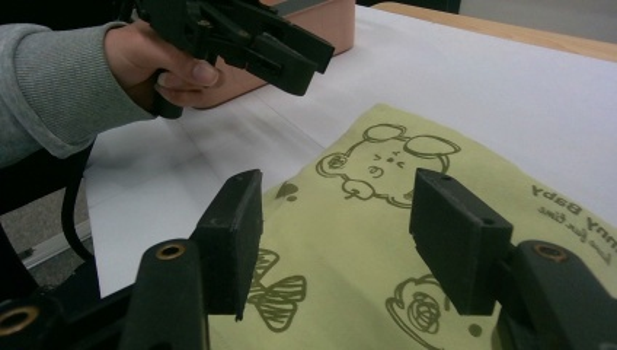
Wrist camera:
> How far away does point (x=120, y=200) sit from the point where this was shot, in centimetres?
28 centimetres
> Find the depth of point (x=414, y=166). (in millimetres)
207 millimetres
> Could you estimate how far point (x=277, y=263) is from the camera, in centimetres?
17 centimetres
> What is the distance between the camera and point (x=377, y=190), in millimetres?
207 millimetres
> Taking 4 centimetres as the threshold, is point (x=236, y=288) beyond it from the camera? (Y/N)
Y
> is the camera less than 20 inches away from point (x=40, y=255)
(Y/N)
N
